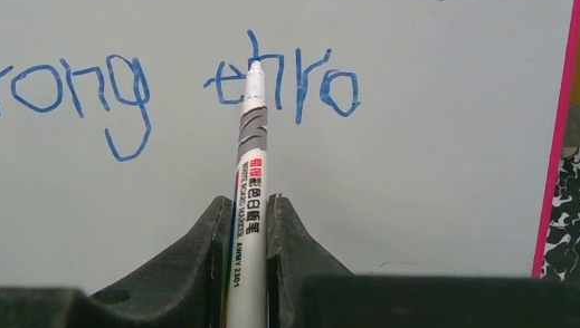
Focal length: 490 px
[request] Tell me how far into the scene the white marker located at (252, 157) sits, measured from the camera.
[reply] about 15.1 cm
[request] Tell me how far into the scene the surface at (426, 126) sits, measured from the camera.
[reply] about 28.6 cm
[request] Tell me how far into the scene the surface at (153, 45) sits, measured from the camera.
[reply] about 25.9 cm
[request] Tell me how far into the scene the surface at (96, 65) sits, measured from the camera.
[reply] about 26.2 cm
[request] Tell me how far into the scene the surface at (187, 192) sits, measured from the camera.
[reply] about 29.9 cm
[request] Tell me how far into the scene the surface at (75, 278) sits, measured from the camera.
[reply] about 32.3 cm
